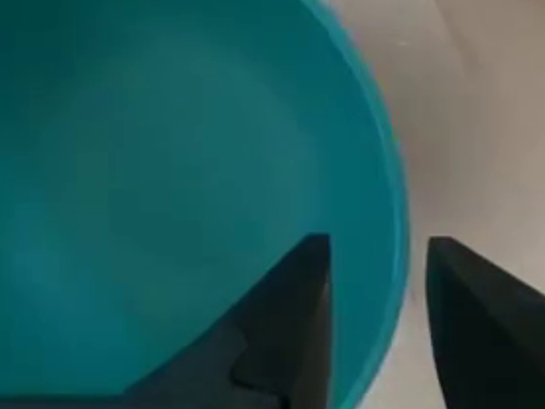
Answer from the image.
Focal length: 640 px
Tell me the distance from the camera to the point at column 272, row 288. Roughly is fine. Write numbers in words.
eight centimetres
How far back from the lens is the point at column 514, row 58? Roughly is fine. Write numbers in words.
eighteen centimetres
How far back from the lens is the point at column 246, row 372? Roughly is fine. Write numbers in words.
six centimetres
What's the additional depth of the point at column 250, row 162 compared with the point at column 229, row 317? Roughly is fine. Write numbers in words.
twelve centimetres
Would the point at column 248, row 225 be more than 30 centimetres from the camera in this shot?
no
From the camera, how far is the point at column 170, row 315? Roughly is fine. Write numbers in words.
twenty-one centimetres
